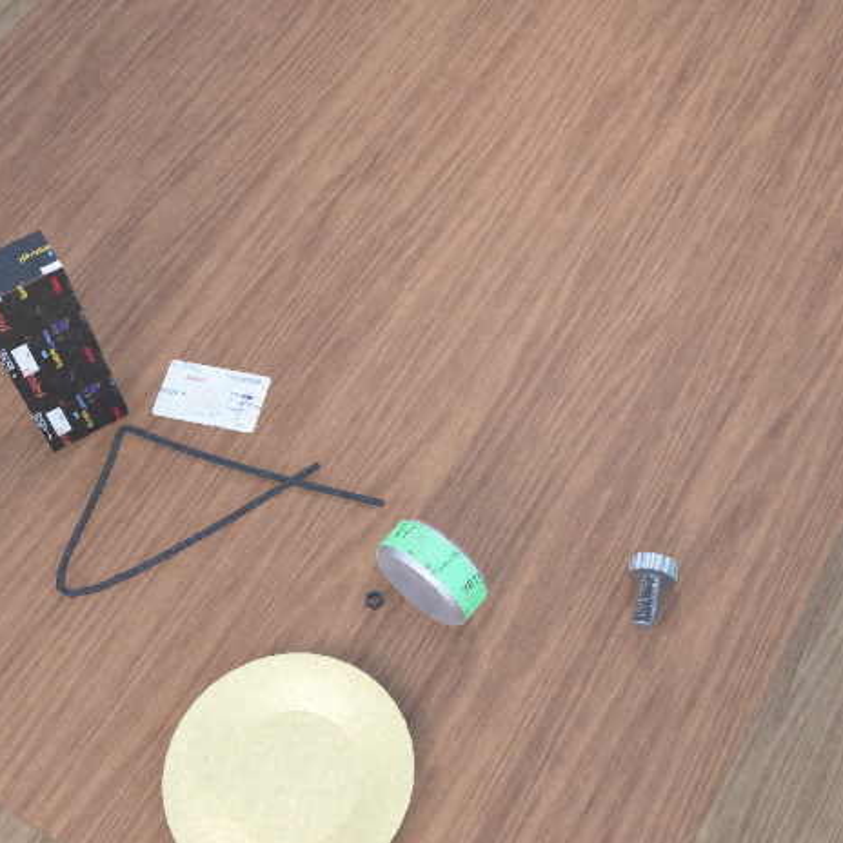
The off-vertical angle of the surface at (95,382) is 0 degrees.
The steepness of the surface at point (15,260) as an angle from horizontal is 0 degrees.
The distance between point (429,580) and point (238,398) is 26.9 centimeters.
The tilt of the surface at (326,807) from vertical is 90 degrees.
